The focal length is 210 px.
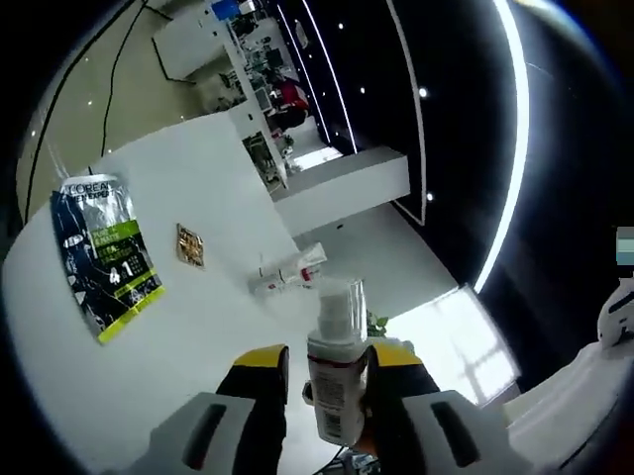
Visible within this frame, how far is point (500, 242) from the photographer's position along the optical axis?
5.062 feet

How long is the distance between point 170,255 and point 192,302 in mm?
71

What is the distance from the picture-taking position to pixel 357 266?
3.319 metres

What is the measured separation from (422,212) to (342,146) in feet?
9.740

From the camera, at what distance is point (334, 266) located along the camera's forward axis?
11.243ft

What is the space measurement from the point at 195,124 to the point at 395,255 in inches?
129.22

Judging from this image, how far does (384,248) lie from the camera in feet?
11.253

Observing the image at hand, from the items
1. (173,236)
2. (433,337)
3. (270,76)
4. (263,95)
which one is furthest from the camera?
(270,76)

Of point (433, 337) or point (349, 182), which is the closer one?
point (433, 337)

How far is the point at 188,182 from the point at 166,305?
9.72 inches

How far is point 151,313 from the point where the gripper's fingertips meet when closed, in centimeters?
18.9

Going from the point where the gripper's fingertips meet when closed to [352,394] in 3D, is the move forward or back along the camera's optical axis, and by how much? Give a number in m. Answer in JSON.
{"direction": "back", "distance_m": 0.026}

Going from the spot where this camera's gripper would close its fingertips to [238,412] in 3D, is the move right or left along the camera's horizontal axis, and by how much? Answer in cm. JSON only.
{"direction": "left", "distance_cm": 2.6}

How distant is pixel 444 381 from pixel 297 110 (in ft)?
16.912

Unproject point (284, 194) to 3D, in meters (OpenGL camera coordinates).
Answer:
(-0.584, 0.792, -2.836)

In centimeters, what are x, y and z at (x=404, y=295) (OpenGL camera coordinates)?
(112.3, -64.1, -281.5)

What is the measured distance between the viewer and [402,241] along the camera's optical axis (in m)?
3.440

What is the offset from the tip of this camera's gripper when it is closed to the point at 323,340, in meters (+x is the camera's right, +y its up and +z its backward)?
(0.001, 0.003, 0.022)

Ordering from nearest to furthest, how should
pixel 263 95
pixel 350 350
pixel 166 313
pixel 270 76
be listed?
pixel 350 350
pixel 166 313
pixel 263 95
pixel 270 76

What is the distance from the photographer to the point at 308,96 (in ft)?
14.968

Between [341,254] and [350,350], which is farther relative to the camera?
[341,254]

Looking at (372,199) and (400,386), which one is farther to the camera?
(372,199)

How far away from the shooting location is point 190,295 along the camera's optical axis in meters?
0.242

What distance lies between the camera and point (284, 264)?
46.3 cm

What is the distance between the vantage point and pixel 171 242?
23.5 cm

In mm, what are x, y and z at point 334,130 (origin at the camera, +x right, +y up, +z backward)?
(211, 3189, -4880)

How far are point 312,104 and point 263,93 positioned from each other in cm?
258.4
